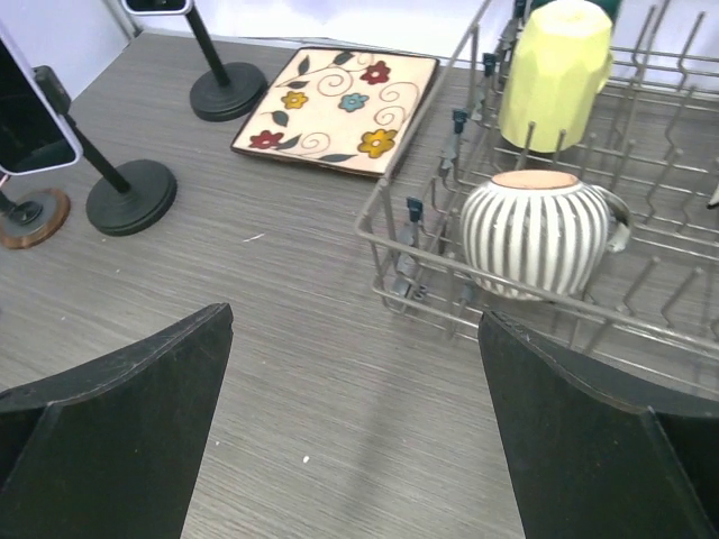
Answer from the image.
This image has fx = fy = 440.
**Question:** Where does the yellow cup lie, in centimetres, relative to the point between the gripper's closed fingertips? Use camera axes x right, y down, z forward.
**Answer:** [16.7, -18.2, 21.1]

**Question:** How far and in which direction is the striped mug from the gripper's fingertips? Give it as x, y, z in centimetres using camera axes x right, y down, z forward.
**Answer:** [11.2, -4.6, 12.9]

